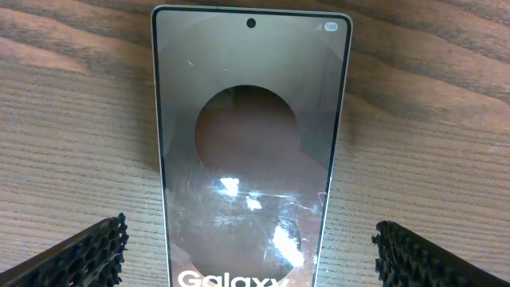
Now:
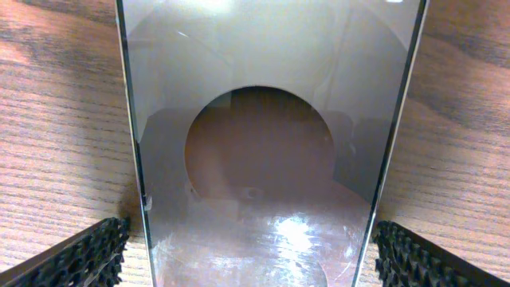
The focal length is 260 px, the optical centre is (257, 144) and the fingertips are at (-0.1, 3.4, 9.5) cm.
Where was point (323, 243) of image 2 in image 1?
[295, 201]
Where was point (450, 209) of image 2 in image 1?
[390, 177]
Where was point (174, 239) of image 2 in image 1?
[185, 201]
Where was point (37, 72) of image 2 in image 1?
[89, 78]
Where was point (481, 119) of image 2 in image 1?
[403, 110]
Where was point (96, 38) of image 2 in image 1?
[134, 54]
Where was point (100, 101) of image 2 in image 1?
[133, 98]
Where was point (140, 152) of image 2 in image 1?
[161, 135]
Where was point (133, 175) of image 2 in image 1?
[156, 155]
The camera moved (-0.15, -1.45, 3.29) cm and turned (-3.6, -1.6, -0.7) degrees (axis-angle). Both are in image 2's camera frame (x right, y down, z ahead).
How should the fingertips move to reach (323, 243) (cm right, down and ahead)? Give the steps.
In image 1: (295, 201)
Lens distortion: small
Corrected for the turn = (295, 201) rotated by (3.6, 1.6, 0.7) degrees = (301, 185)
Parallax in y = 185 − 243 = -58 px
Pixels from centre = 185 − 144 = 41 px
Depth = (focal length × move down − pixels from centre × move ahead) / parallax = (260 × (-1.45) − 41 × 3.29) / (-58) = (-377 − 134.89) / (-58) = -511.89 / (-58) = 8.8 cm
Right of the camera = (x − centre x) × depth / focal length = (323 − 257) × 8.8 / 260 = 2.2 cm
Down from the camera = (y − centre y) × depth / focal length = (243 − 144) × 8.8 / 260 = 3.4 cm
Offset = (right, down, depth) − fingertips = (2.2, 3.4, 8.8) − (-0.1, 3.4, 9.5) = (2.3, 0.0, -0.7) cm
Is that point where the fingertips would close? maybe
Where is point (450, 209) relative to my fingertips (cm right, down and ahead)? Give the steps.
In image 1: (390, 177)
Lens distortion: small
Corrected for the turn = (390, 177) rotated by (3.6, 1.6, 0.7) degrees = (398, 163)
Parallax in x = 398 − 450 = -52 px
Pixels from centre = 398 − 257 = 141 px
Depth = (focal length × move right − pixels from centre × move ahead) / parallax = (260 × (-0.15) − 141 × 3.29) / (-52) = (-39 − 463.89) / (-52) = -502.89 / (-52) = 9.7 cm
Right of the camera = (x − centre x) × depth / focal length = (450 − 257) × 9.7 / 260 = 7.2 cm
Down from the camera = (y − centre y) × depth / focal length = (209 − 144) × 9.7 / 260 = 2.4 cm
Offset = (right, down, depth) − fingertips = (7.2, 2.4, 9.7) − (-0.1, 3.4, 9.5) = (7.3, -1.0, 0.2) cm
Is that point where the fingertips would close? no
